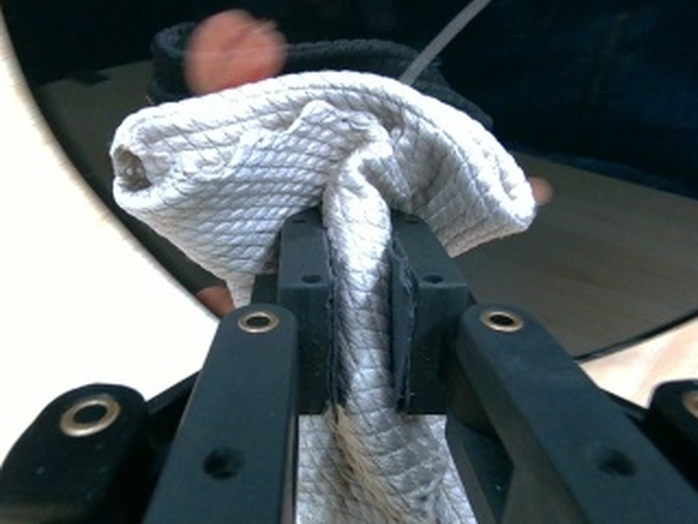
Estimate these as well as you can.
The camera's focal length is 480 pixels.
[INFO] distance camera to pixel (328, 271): 3.3 inches
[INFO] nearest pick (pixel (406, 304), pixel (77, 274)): pixel (406, 304)
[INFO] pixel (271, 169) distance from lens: 3.8 inches
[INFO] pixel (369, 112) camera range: 4.0 inches
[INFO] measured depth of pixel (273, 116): 3.8 inches
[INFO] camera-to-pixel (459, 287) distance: 3.2 inches
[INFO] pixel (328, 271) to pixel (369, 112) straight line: 1.5 inches
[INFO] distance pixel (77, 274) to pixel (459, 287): 6.3 inches
